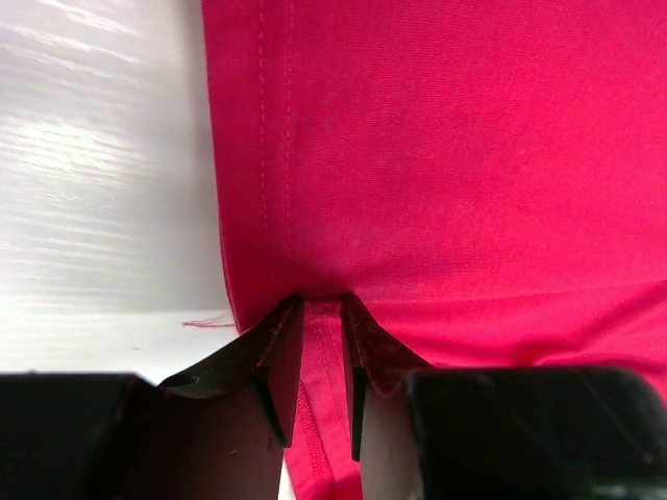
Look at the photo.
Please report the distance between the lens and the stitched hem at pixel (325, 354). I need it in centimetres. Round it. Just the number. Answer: 17
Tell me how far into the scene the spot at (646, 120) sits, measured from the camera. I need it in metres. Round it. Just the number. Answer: 0.13
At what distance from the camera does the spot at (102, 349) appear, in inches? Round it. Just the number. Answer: 6
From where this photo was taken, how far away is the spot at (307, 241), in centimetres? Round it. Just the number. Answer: 13
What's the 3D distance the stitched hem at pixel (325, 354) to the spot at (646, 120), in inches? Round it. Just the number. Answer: 5
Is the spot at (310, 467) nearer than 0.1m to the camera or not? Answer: No
